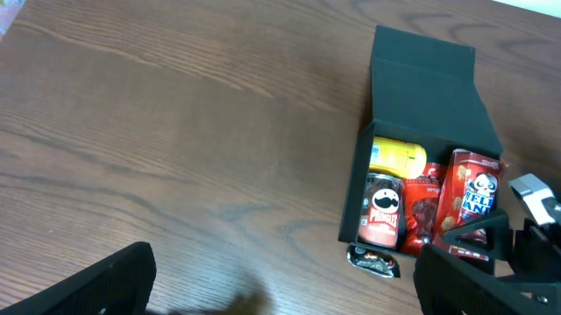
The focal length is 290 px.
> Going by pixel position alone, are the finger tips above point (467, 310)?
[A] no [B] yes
[B]
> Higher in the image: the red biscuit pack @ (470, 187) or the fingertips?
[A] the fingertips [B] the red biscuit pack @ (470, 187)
[B]
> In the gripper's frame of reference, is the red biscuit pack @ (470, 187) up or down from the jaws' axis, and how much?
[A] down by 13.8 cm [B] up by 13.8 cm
[A]
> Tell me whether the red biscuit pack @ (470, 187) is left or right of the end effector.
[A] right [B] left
[A]
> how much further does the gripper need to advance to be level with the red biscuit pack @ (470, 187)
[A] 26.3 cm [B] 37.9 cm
[A]
